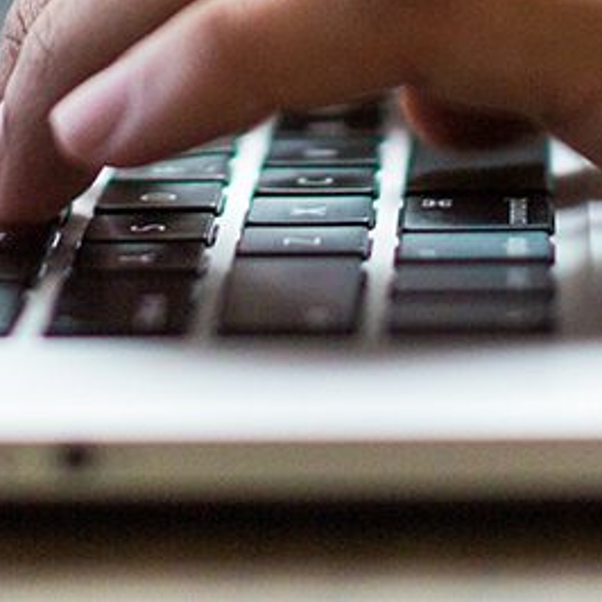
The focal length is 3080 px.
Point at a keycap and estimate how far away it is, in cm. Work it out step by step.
Position in the image: (469, 315)
Edges: (388, 315), (551, 313)
Size in pixels = sqrt((551 - 388)^2 + (315 - 313)^2) = 163 px
Real size: about 1.8 cm
Distance from the camera = focal length * real size / size in pixels = 3080 * 1.8 / 163 = 34.0 cm
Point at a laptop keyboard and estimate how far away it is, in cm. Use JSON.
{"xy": [107, 250], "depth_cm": 35.7}
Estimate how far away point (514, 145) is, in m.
0.393
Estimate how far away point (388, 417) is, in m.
0.311
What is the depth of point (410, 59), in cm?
33.9
